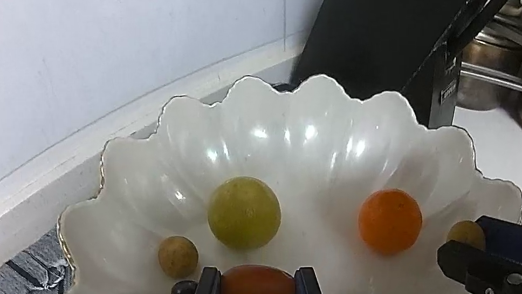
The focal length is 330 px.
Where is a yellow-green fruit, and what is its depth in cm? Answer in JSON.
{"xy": [244, 212], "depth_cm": 20.2}
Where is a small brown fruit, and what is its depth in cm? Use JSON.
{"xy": [178, 256], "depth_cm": 19.9}
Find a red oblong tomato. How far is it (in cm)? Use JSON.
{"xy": [259, 287], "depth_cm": 11.6}
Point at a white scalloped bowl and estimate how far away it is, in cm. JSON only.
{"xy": [369, 149], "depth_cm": 25.5}
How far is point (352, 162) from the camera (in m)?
0.260
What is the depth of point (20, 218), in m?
0.219
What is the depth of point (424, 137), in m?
0.231
